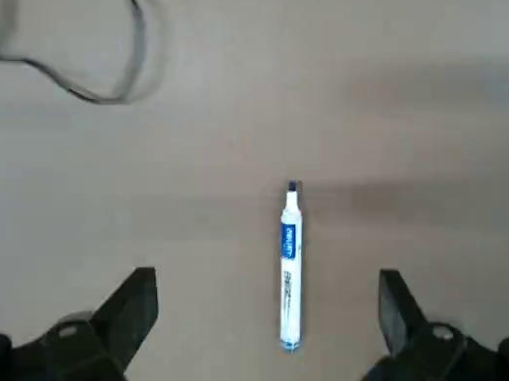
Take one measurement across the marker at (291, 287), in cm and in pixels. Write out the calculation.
Real size ≈ 14.3 cm
Endpoints: (291, 181), (291, 351)
Size in the image = 351 - 181 = 170 px
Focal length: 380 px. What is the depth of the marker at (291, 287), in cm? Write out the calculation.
Distance from the camera = focal length * real size / size in the image = 380 * 14.3 / 170 = 32.0 cm
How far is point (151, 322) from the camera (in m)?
0.136
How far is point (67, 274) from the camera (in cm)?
34.4
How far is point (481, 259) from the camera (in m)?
0.292
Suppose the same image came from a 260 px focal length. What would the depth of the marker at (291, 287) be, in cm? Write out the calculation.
Distance from the camera = focal length * real size / size in the image = 260 * 14.3 / 170 = 21.9 cm
